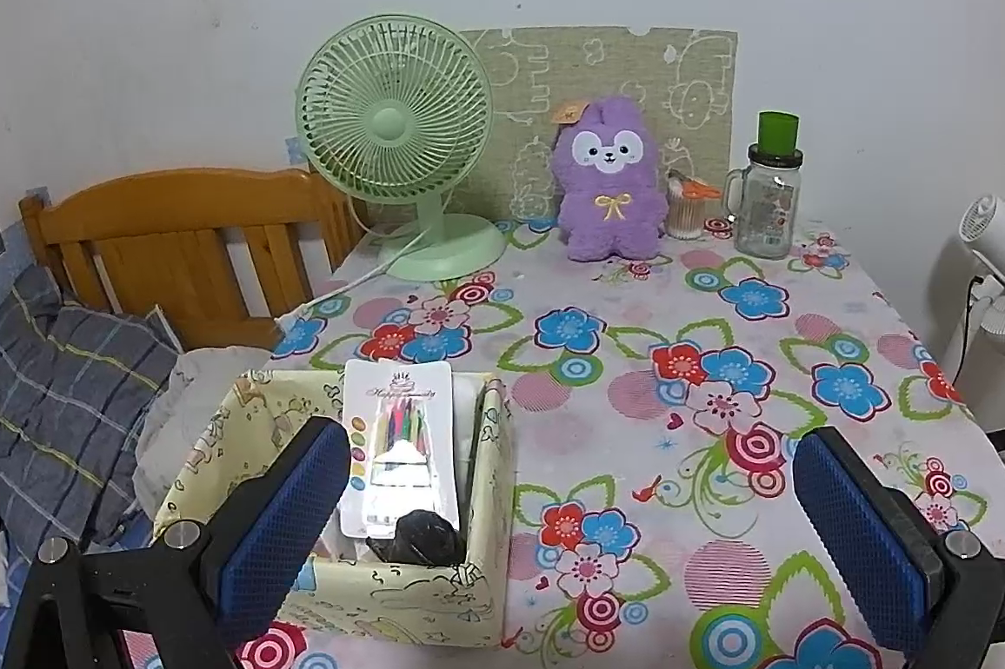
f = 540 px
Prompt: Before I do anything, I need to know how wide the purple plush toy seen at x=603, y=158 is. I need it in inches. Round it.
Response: 5 in

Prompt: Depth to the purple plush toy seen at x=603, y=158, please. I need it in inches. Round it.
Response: 26 in

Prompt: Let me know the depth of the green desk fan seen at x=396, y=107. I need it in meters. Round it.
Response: 0.50 m

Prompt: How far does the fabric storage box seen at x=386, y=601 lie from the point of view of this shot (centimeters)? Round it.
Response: 22 cm

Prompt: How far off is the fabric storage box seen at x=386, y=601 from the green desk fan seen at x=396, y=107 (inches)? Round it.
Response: 18 in

